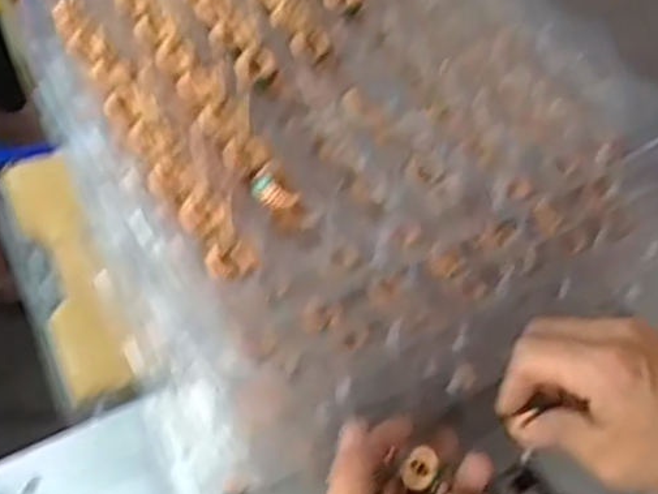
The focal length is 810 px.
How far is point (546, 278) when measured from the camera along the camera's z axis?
0.45 meters

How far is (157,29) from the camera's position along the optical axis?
19.45 inches

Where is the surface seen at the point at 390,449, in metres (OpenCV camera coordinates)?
(0.034, 0.109, 0.443)

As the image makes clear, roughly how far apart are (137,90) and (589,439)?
0.30 meters

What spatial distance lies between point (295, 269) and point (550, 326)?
0.13 metres

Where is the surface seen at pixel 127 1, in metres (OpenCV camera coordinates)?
(-0.122, -0.151, 0.512)

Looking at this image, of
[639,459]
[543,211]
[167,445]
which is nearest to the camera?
[639,459]

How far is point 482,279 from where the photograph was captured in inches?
17.61

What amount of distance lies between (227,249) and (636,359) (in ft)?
0.64

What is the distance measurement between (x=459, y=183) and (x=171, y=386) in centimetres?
22.2

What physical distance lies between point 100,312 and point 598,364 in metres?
0.35

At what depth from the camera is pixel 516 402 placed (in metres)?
0.41

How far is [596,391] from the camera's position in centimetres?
37.0

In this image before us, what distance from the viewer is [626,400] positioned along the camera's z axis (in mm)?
363

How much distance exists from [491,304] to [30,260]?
1.270ft

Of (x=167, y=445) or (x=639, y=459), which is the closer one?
(x=639, y=459)

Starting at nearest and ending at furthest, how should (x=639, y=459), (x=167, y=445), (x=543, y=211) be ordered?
(x=639, y=459), (x=543, y=211), (x=167, y=445)

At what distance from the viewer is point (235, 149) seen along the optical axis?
0.42m

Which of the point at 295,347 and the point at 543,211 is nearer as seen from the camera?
the point at 295,347

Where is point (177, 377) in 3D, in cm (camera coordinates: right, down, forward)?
(-9.2, 8.0, 52.1)

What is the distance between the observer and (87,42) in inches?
19.13

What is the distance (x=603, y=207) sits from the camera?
456 mm

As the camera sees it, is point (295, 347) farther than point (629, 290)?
No
